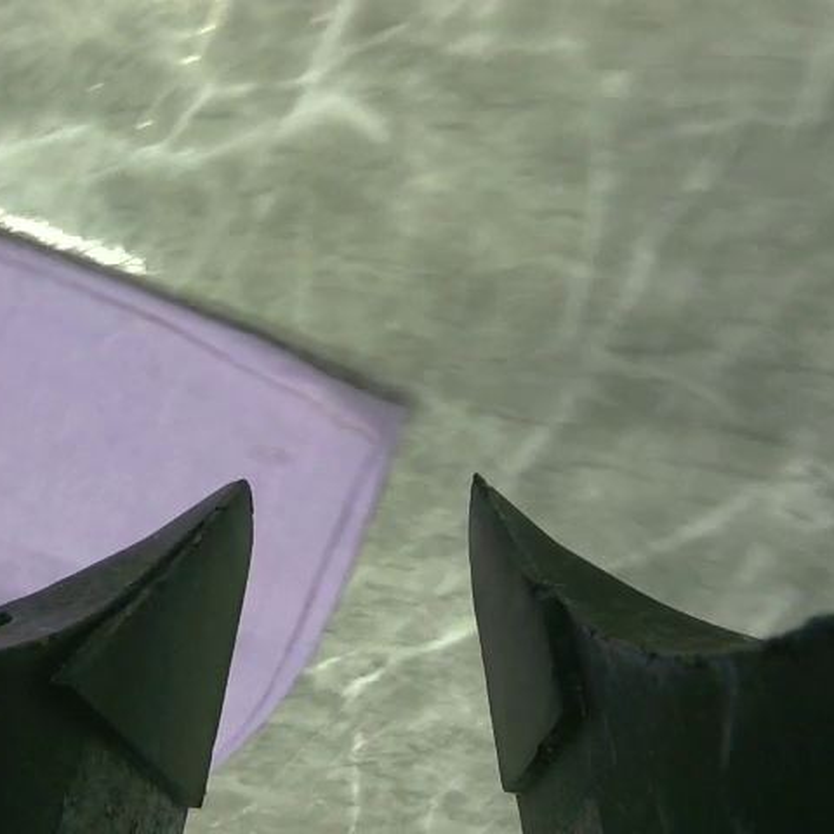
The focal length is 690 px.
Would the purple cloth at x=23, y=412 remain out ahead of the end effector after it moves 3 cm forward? Yep
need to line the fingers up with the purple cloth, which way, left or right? For the purple cloth, it's left.
